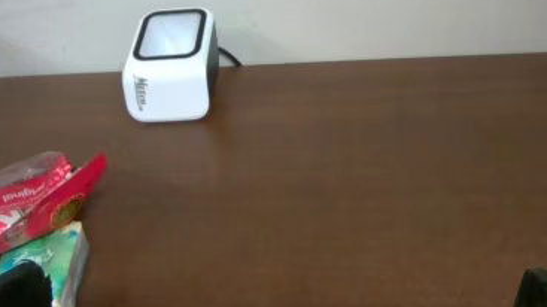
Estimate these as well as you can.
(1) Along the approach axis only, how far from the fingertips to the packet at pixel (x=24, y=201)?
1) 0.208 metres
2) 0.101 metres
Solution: 1
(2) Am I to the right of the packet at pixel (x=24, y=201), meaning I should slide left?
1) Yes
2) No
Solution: 1
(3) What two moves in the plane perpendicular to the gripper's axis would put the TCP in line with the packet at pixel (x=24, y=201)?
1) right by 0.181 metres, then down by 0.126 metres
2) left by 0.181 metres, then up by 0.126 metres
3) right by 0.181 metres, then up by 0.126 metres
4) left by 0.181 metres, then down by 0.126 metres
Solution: 4
